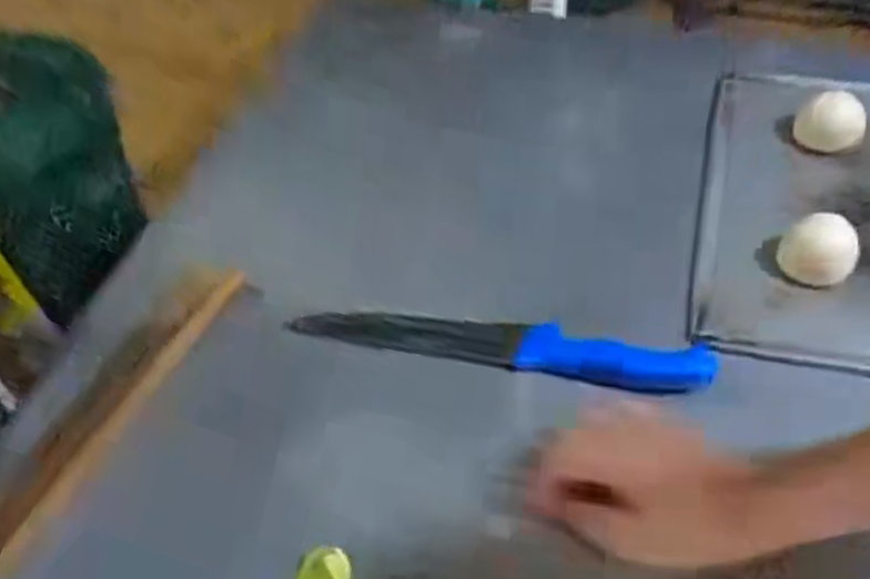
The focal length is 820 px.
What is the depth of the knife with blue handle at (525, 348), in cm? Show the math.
Edges: (292, 318), (714, 379)
Real size: about 30.8 cm
Size in pixels = sqrt((714 - 292)^2 + (379 - 318)^2) = 426 px
Distance = focal length * real size / size in pixels = 820 * 30.8 / 426 = 59.3 cm
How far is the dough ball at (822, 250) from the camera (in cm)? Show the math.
Edges: (776, 251), (860, 250)
Real size: about 6.2 cm
Size in pixels = sqrt((860 - 776)^2 + (251 - 250)^2) = 84 px
Distance = focal length * real size / size in pixels = 820 * 6.2 / 84 = 60.5 cm
